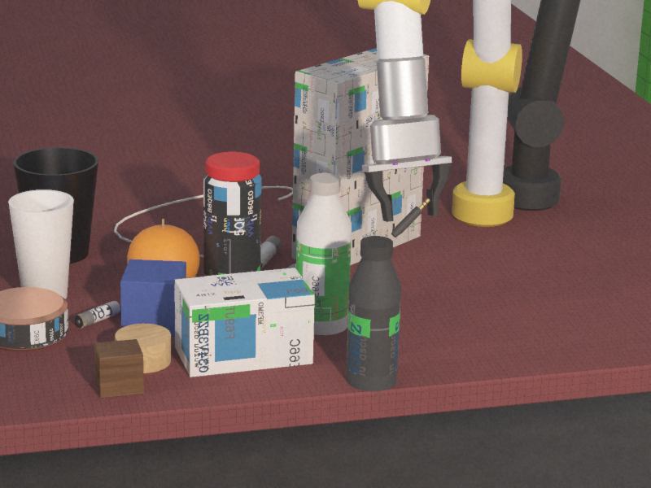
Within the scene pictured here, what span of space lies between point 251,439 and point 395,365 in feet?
4.922

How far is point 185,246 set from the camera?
179.6 cm

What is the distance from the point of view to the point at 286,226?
201.0 centimetres

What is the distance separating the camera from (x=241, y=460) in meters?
3.026

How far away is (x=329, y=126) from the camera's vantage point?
1827 millimetres

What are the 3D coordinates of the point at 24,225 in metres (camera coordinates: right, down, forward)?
(-0.304, -0.018, 1.749)

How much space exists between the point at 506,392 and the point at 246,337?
0.837 feet

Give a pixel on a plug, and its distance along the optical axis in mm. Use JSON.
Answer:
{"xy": [408, 220], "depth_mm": 1630}

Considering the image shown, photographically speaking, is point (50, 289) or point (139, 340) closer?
point (139, 340)

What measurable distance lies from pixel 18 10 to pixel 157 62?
380 millimetres

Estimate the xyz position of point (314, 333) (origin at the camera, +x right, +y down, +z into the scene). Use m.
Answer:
(-0.011, 0.089, 1.738)

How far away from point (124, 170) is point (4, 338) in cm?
53.0

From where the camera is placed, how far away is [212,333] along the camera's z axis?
1633 millimetres

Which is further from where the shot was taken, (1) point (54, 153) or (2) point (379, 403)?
(1) point (54, 153)

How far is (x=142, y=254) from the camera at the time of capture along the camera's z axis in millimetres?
1787

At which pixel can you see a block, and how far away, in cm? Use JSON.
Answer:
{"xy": [150, 292], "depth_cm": 170.8}

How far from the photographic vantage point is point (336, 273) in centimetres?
171.6

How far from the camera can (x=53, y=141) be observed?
7.437 feet

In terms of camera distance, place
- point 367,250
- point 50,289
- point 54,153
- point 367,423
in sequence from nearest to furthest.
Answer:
point 367,250 < point 50,289 < point 54,153 < point 367,423
